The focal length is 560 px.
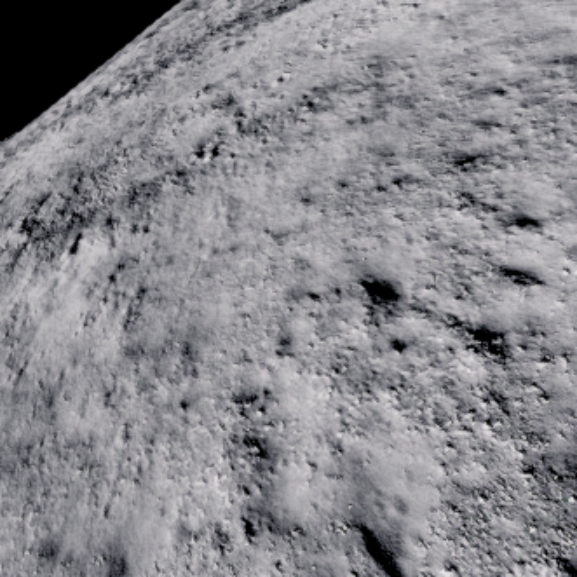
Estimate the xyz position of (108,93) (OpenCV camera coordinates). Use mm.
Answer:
(-12921, -14343, 43244)

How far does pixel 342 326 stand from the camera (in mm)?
9135

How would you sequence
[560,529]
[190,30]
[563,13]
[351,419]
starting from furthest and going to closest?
1. [190,30]
2. [563,13]
3. [351,419]
4. [560,529]

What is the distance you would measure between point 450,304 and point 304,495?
343 cm

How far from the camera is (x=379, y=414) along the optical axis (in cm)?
757

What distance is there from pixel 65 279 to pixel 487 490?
14866 millimetres

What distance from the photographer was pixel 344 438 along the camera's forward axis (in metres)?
7.65

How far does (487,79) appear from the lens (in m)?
11.5

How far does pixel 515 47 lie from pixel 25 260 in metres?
18.0

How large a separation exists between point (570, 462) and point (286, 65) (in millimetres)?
17529

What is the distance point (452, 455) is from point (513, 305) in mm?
2298

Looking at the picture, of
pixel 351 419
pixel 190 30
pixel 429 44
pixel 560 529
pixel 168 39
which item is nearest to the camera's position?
pixel 560 529

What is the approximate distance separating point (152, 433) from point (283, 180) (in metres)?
6.84

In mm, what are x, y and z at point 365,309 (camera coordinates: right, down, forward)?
(1297, 350, 9101)

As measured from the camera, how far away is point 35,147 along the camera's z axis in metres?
46.6

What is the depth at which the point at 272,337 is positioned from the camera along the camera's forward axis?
1001 centimetres

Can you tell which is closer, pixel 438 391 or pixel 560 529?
pixel 560 529

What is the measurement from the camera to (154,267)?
14714 millimetres

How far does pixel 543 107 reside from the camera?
387 inches

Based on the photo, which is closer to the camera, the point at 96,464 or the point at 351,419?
the point at 351,419

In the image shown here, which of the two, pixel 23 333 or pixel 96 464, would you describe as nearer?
pixel 96 464

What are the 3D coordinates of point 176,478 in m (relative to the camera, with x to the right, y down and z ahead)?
(-1.70, 2.99, 9.00)

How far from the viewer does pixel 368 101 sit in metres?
14.1
